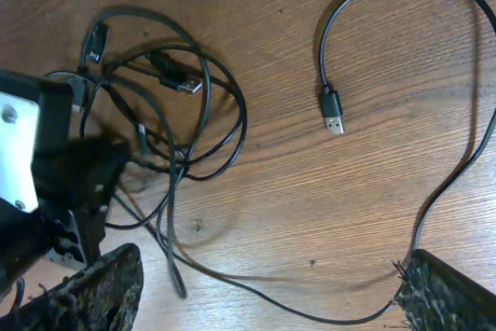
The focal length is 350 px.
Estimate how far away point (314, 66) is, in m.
0.241
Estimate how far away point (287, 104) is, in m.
0.256
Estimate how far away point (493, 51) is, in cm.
20.8
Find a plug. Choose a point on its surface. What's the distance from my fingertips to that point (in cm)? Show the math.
Where the fingertips would meet: pixel (276, 264), depth ≈ 9.5 cm
Plug: pixel (329, 99), depth ≈ 23.7 cm
Forward = object depth - fingertip depth = 23.7 - 9.5 = 14.2 cm
Right of the fingertips ≈ 3.5 cm
Down from the fingertips ≈ -5.9 cm
Straight-line distance = √(forward² + right² + down²) = √(14.2² + 3.5² + (-5.9)²) = 15.8 cm
